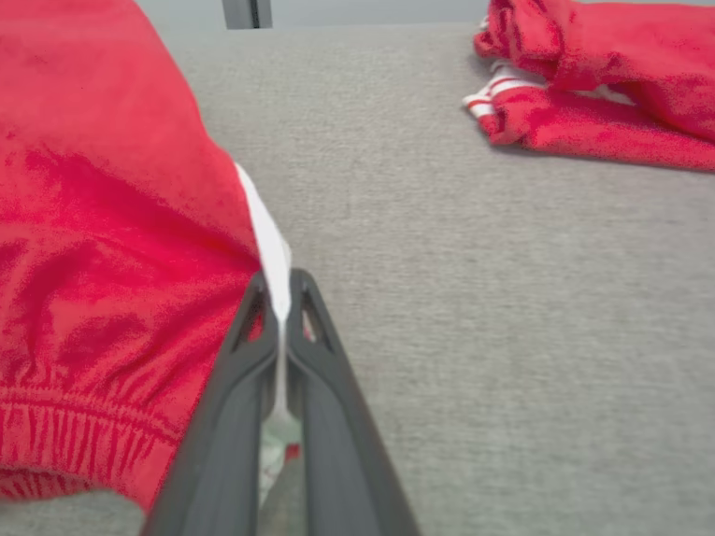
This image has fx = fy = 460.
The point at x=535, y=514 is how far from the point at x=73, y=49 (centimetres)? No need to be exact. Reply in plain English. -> The distance of the point at x=73, y=49 from the point at x=535, y=514 is about 21 centimetres.
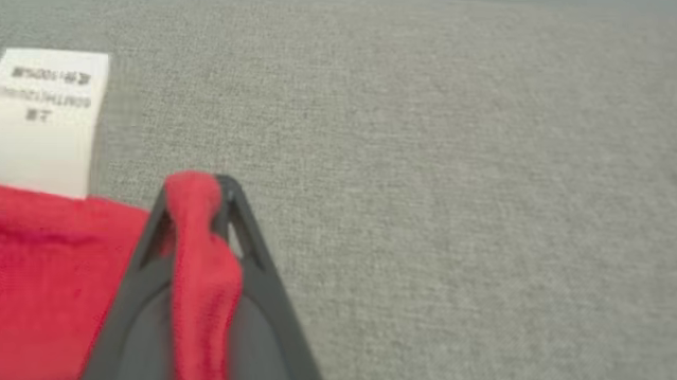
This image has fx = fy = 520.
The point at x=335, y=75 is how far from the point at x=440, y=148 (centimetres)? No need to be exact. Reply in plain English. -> The distance of the point at x=440, y=148 from the point at x=335, y=75 is about 6 centimetres.
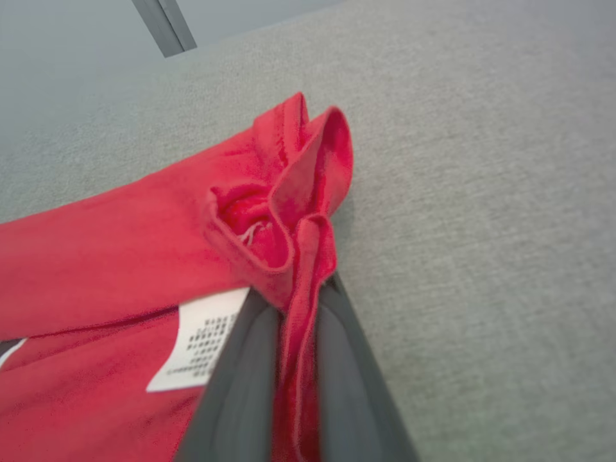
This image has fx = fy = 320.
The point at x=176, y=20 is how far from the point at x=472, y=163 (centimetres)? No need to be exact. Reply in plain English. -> The distance of the point at x=472, y=163 from the point at x=176, y=20 is about 57 centimetres.
